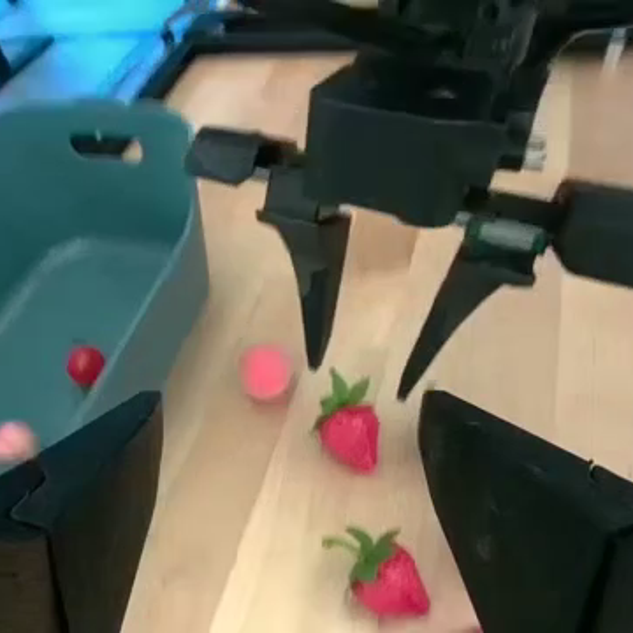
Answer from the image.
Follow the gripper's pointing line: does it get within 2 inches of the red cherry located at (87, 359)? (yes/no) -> no
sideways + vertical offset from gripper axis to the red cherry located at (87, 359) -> 11.1 centimeters to the left, then 9.2 centimeters down
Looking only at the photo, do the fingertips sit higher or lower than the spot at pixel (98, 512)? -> higher
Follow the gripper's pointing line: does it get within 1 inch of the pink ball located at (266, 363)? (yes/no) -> no
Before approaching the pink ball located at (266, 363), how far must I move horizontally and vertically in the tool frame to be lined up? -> 0.3 centimeters to the right, then 8.2 centimeters down
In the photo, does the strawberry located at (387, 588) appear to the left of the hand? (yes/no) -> no
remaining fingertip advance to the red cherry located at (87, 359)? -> 23.9 centimeters
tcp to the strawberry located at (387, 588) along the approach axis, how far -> 9.2 centimeters
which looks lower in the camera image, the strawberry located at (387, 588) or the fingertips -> the strawberry located at (387, 588)
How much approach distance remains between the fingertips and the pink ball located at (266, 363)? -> 21.1 centimeters
